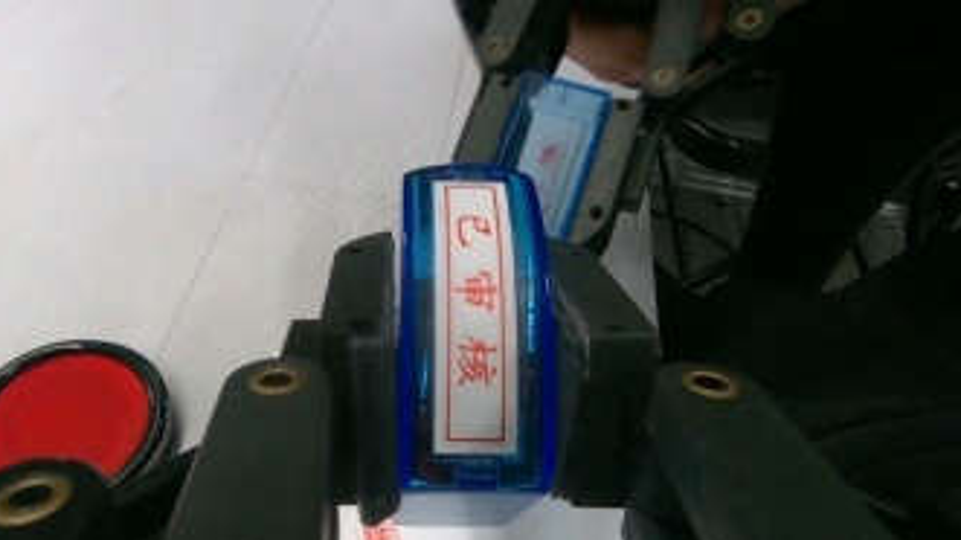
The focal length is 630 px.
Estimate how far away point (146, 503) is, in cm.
7.4
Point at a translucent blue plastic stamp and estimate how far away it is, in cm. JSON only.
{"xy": [477, 332], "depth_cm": 9.7}
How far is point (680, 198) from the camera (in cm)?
121.9
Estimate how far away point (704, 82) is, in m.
0.147
